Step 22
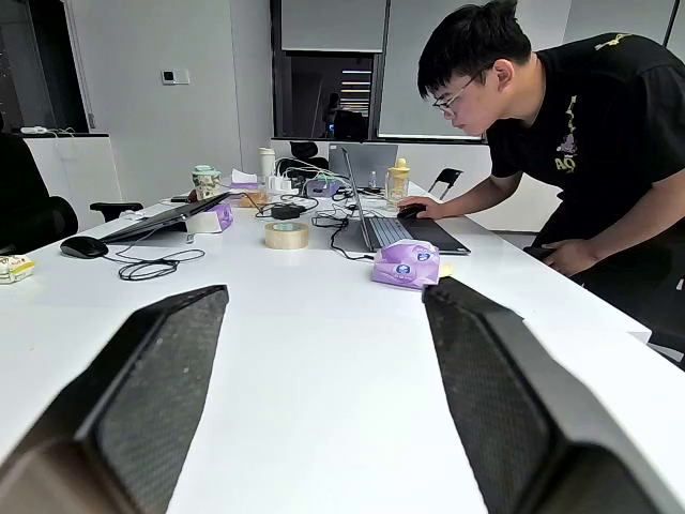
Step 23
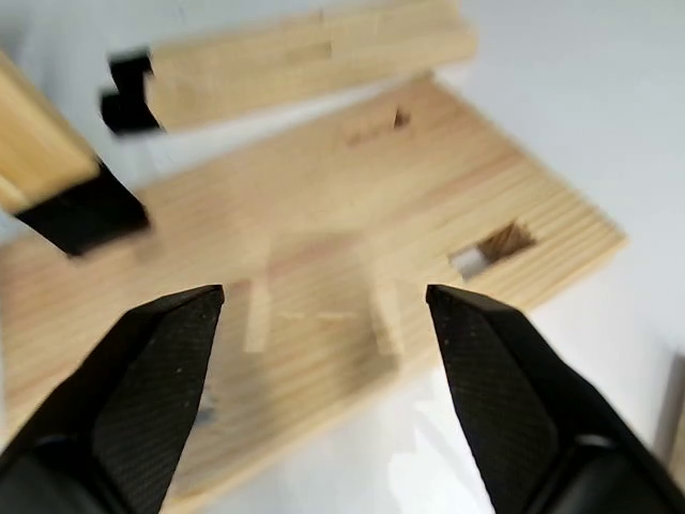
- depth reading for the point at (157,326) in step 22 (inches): 3
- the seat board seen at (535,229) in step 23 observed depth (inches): 5
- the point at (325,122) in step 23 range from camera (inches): 7
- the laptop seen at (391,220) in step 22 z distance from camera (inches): 39
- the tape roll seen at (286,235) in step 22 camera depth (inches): 30
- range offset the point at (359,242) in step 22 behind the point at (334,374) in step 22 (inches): 18
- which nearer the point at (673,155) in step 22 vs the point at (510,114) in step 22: point at (673,155) in step 22
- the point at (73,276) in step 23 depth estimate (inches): 6
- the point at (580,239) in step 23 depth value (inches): 5
